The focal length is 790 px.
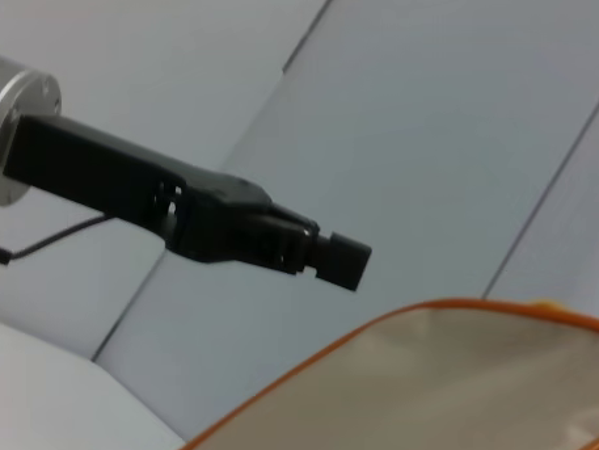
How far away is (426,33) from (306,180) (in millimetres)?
208

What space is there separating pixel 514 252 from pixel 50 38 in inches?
19.43

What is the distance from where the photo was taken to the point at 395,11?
919mm

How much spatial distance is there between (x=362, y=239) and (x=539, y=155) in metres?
0.191

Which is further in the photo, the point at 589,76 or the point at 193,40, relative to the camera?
the point at 193,40

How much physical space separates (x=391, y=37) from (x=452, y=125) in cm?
16.4

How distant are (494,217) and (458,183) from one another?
2.29 inches

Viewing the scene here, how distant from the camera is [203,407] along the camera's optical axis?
32.50 inches

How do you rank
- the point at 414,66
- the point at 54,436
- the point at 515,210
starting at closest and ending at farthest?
the point at 54,436
the point at 515,210
the point at 414,66

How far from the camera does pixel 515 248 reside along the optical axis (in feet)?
2.283

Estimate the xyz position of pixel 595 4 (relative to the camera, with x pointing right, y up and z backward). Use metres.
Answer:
(0.282, 0.209, -0.752)

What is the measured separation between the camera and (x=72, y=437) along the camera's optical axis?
0.620m

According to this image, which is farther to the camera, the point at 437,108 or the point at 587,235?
the point at 437,108

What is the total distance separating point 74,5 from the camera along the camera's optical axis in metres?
0.812

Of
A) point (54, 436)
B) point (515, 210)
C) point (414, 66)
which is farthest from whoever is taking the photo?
point (414, 66)

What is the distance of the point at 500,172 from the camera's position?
0.738 metres

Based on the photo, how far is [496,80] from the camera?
2.581ft

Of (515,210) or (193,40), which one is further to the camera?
(193,40)

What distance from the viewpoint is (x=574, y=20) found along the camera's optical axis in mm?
759

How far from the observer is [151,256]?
961 millimetres

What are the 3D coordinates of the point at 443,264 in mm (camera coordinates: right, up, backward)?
(134, -37, -731)

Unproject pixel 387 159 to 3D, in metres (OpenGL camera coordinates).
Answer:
(0.092, 0.069, -0.828)

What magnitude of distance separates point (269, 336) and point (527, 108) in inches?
13.47
